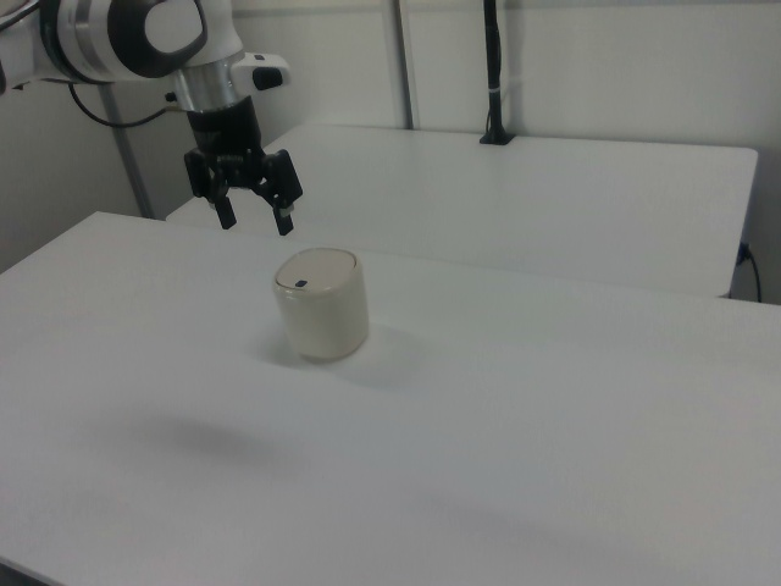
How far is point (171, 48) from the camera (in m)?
0.72
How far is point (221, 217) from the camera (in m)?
0.94
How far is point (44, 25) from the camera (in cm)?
72.9
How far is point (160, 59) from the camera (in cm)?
71.4
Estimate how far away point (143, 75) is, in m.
0.72
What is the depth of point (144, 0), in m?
0.69
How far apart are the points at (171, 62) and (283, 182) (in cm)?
18.8
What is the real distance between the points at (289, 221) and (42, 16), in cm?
33.7
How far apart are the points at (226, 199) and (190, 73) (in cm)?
19.1
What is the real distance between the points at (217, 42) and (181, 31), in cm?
6.8
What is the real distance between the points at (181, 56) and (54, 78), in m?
0.14
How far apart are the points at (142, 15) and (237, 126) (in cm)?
17.3
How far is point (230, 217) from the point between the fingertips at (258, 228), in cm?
4.5
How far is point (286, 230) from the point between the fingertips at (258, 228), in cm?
5.2
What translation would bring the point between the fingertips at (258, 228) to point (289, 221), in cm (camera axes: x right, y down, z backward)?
4.5, -0.6, 3.3
